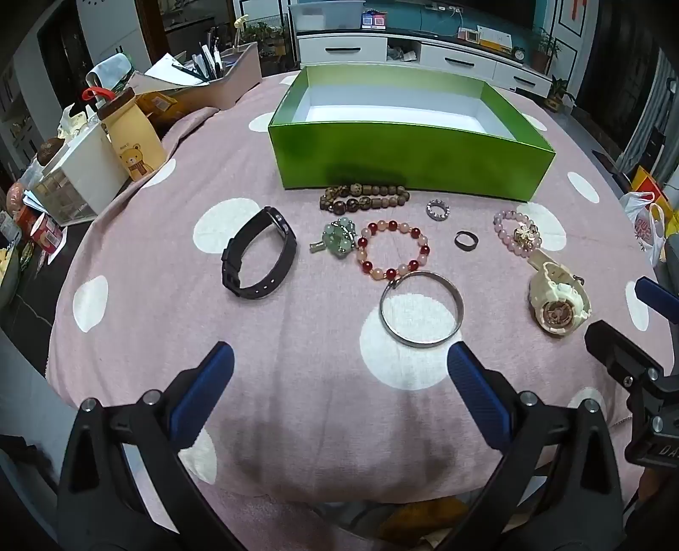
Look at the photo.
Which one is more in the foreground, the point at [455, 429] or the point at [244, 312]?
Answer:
the point at [455, 429]
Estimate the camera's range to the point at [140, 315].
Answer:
7.2in
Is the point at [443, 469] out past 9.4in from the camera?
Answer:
no
